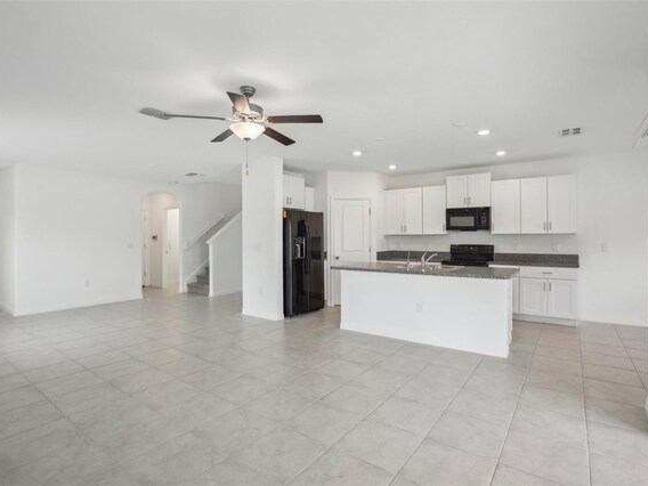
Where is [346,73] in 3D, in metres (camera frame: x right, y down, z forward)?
(0.17, -1.28, 2.62)

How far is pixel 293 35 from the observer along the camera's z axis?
84.1 inches

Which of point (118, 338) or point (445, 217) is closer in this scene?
point (118, 338)

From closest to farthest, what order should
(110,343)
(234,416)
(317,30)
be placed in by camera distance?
(317,30)
(234,416)
(110,343)

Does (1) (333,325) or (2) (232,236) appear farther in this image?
(2) (232,236)

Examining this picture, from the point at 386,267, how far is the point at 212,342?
2.42 metres

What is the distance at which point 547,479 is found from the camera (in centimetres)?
183

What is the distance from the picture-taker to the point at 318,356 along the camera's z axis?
3.80 metres

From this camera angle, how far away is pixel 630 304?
16.4 ft

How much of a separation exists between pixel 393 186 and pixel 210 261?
4.31m

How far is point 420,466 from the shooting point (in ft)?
6.42

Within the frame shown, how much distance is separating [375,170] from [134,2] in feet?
16.4

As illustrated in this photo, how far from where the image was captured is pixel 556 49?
227 centimetres

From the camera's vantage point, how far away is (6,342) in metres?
4.48

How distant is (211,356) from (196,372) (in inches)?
17.7

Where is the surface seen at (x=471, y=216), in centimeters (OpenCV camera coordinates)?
(249, -45, 578)

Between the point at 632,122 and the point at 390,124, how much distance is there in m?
2.65

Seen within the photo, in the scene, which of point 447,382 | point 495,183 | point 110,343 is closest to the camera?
point 447,382

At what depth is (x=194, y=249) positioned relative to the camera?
28.3 feet

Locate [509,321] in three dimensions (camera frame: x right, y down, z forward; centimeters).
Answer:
(218, 92, 403)

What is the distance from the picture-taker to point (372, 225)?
6607 millimetres

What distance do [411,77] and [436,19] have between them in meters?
0.70

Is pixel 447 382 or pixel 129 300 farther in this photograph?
pixel 129 300
